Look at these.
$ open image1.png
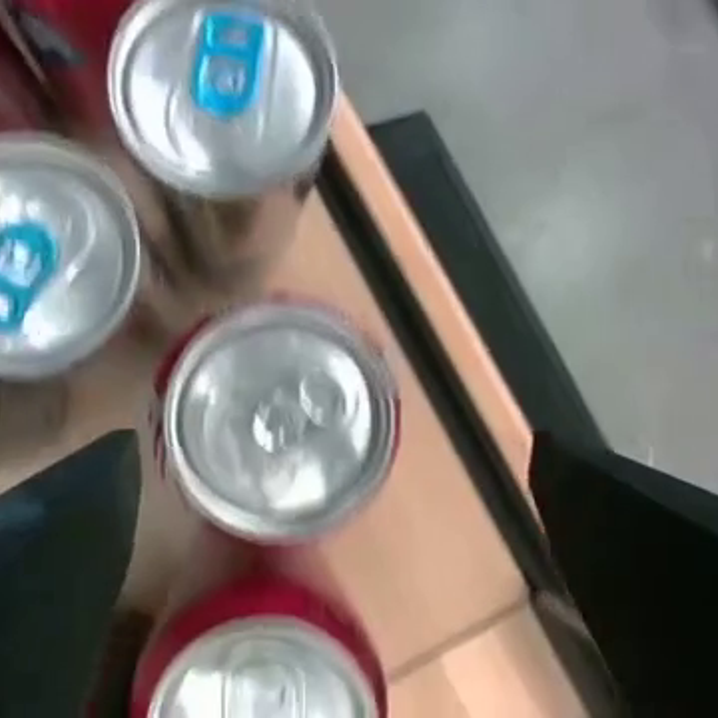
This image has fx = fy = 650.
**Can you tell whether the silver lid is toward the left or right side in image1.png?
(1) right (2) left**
2

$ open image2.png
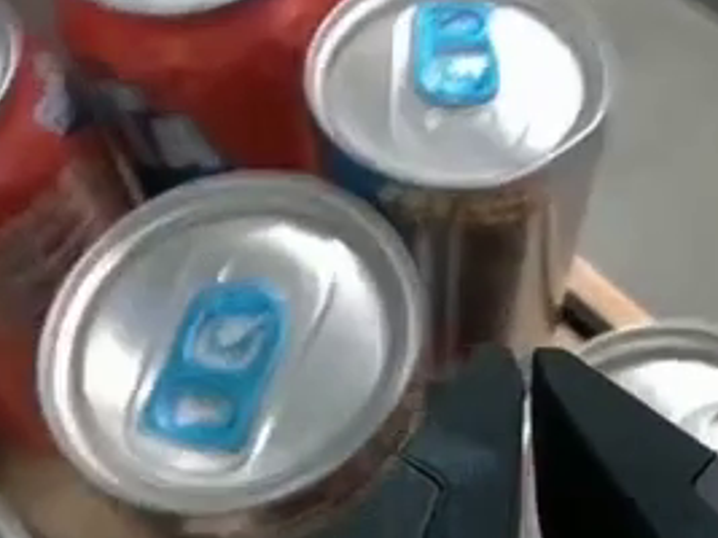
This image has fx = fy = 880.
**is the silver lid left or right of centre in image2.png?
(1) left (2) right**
1

